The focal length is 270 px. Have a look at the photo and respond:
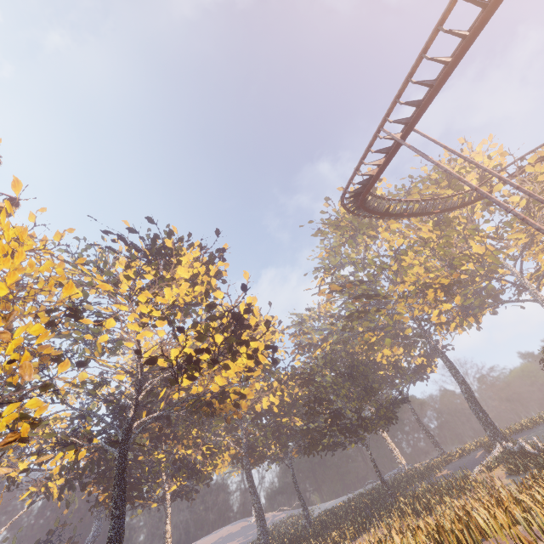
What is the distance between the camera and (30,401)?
8453 millimetres

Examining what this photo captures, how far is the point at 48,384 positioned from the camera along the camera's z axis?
27.7 feet

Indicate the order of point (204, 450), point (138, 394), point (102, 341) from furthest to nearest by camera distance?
point (204, 450), point (138, 394), point (102, 341)

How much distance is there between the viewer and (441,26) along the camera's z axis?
1037 centimetres

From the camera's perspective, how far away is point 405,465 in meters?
47.0

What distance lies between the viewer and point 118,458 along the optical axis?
19.0 m

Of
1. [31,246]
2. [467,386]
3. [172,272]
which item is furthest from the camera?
[467,386]

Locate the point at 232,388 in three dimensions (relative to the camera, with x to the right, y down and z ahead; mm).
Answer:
(-3528, 10433, 24281)

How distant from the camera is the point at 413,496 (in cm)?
2998

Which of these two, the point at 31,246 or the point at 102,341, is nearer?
the point at 31,246

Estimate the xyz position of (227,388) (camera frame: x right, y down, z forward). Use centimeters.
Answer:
(-388, 1016, 2366)

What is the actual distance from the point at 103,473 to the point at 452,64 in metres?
46.6

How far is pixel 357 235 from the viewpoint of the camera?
142 feet

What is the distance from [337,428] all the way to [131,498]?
2559cm

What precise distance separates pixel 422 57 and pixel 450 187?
27.9 meters

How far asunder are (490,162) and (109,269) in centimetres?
4687

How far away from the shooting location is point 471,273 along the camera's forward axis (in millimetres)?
38344

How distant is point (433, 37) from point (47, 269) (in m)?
16.7

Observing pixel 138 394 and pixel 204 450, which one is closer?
pixel 138 394

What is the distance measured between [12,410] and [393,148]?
1948 centimetres

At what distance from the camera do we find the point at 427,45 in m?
10.9

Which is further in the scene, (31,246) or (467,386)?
(467,386)

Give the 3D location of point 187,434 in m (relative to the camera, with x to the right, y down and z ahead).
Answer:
(-12.14, 23.36, 39.03)
